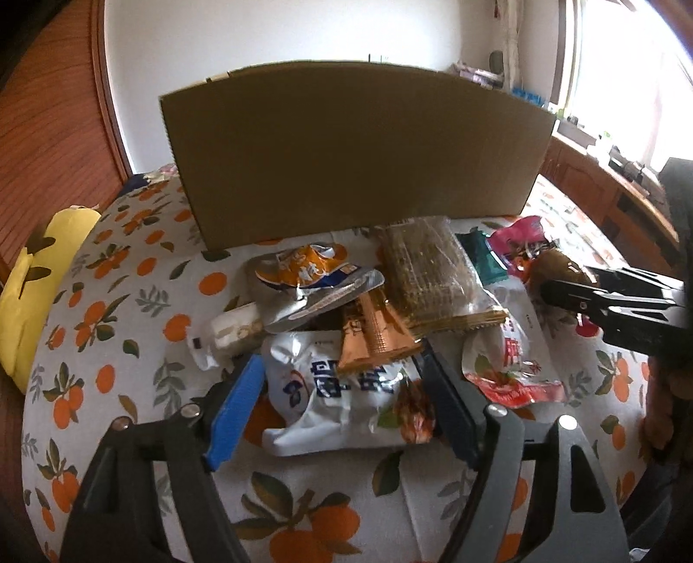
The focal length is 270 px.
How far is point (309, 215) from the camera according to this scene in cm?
18.4

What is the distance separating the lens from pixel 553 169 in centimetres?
99.1

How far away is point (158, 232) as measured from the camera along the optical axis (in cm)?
20.6

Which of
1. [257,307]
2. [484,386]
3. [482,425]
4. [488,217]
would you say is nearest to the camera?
[482,425]

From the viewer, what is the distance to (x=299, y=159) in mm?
147

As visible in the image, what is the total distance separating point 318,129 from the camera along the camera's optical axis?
0.441ft

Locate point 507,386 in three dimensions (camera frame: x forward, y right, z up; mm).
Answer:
(108, 81, -49)

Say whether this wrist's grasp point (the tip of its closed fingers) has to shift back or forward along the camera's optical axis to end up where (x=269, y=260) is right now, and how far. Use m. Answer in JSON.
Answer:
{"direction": "forward", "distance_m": 0.039}

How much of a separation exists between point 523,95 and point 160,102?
2109 millimetres

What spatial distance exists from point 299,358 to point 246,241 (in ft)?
0.371

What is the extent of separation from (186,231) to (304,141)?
139 millimetres

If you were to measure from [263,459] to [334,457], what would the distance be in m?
0.032

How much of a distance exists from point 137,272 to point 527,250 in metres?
0.318

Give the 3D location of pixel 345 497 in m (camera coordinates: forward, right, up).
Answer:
(0.089, 0.000, -0.091)

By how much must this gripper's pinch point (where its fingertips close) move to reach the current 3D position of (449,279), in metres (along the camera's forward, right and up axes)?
(0.002, 0.055, 0.039)

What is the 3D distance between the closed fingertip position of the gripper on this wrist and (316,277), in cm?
4.6

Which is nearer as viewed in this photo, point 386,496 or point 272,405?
point 386,496

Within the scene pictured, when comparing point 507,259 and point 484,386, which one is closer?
point 484,386

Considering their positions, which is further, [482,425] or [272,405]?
[272,405]

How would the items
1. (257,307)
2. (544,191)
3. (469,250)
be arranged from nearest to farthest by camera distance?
(257,307), (469,250), (544,191)

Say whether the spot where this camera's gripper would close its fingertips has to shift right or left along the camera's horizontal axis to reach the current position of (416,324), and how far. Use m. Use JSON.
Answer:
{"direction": "right", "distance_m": 0.035}

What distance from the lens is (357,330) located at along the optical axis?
0.121 meters

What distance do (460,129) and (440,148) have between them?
0.070 ft

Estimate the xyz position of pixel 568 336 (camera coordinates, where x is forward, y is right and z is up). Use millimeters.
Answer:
(141, 163, -36)

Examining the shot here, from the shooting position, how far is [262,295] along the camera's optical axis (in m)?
0.145

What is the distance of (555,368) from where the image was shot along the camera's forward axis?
126mm

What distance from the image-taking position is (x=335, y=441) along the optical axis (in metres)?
0.096
